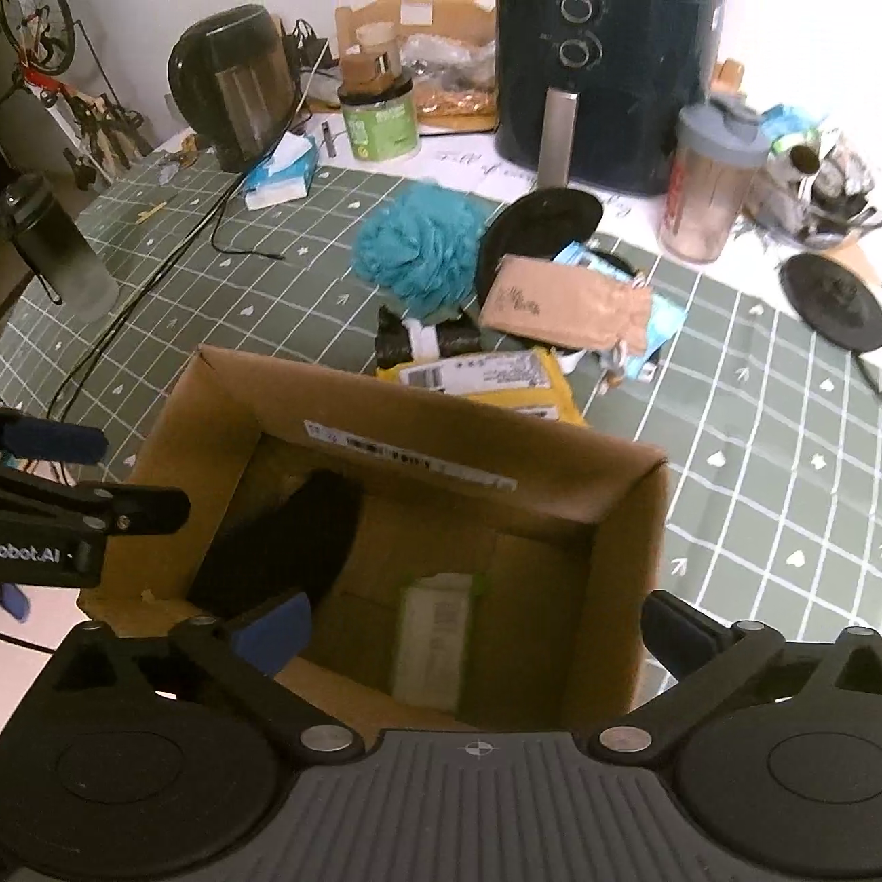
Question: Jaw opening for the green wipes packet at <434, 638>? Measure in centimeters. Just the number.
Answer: 4.8

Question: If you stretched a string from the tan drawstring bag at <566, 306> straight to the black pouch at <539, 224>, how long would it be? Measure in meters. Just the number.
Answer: 0.097

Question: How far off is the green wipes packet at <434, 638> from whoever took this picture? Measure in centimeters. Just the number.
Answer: 32.2

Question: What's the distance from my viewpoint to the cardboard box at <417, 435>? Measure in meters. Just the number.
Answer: 0.261

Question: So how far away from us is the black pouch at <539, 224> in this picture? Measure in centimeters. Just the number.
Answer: 40.2

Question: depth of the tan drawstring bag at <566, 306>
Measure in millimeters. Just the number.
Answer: 366

